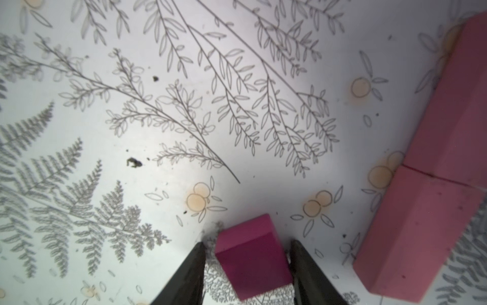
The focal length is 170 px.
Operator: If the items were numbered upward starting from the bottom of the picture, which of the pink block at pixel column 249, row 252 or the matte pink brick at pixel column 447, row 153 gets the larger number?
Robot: the matte pink brick
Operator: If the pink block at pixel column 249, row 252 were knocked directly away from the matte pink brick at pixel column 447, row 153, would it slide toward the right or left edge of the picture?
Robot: left
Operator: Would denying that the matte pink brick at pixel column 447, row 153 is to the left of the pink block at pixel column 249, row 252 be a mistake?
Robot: no
